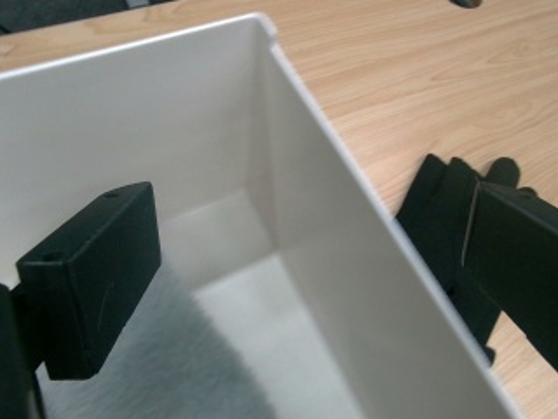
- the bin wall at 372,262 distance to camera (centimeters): 15
